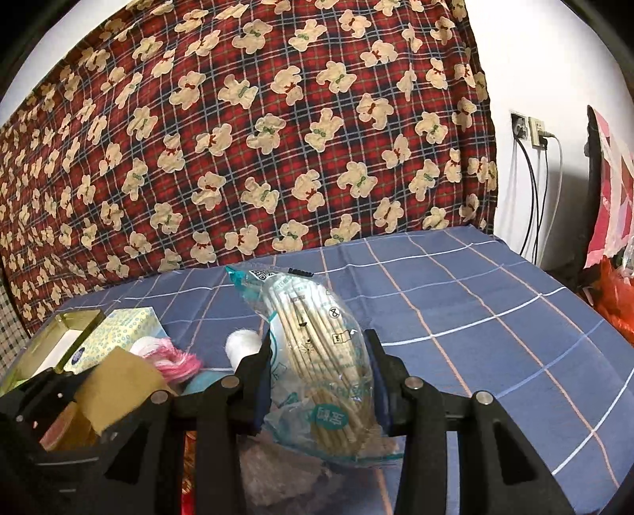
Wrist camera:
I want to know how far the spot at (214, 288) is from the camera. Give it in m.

0.376

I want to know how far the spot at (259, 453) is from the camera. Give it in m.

0.122

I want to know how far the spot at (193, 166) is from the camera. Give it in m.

0.370

